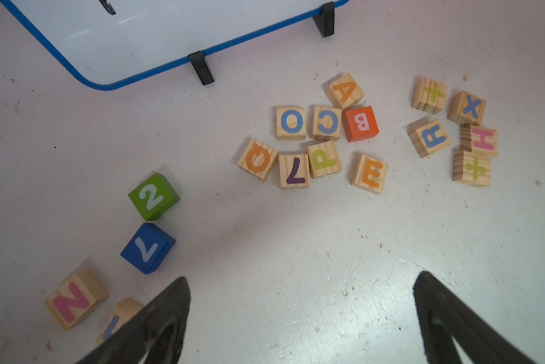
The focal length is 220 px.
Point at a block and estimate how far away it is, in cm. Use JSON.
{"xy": [77, 297], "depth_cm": 17.5}
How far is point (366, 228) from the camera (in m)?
0.216
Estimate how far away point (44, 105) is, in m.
0.219
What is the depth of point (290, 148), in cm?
22.8
